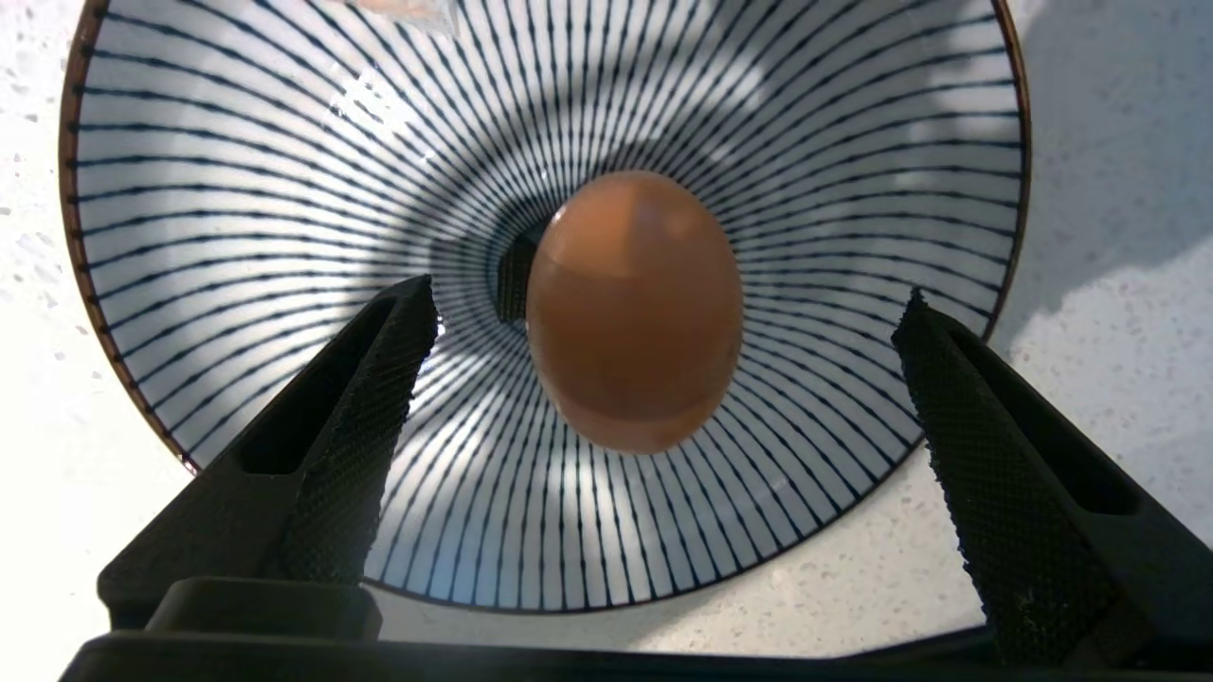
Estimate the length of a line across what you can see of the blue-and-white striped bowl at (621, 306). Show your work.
Real span ~ 18.3 cm
Opposite edges: (87, 306), (1001, 306)
Span in pixels = 1001 - 87 = 914 px
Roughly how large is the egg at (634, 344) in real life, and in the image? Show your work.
Real span ~ 5.7 cm
Opposite edges: (634, 170), (634, 454)
Span in pixels = 454 - 170 = 284 px
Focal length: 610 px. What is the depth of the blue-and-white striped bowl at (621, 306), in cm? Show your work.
Depth = focal length * real span / span in pixels = 610 * 18.3 / 914 = 12.2 cm
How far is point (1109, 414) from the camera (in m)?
0.20
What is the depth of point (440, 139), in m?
0.13
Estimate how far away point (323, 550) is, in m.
0.08
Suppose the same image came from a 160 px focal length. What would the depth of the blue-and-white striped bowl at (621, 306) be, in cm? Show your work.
Depth = focal length * real span / span in pixels = 160 * 18.3 / 914 = 3.2 cm
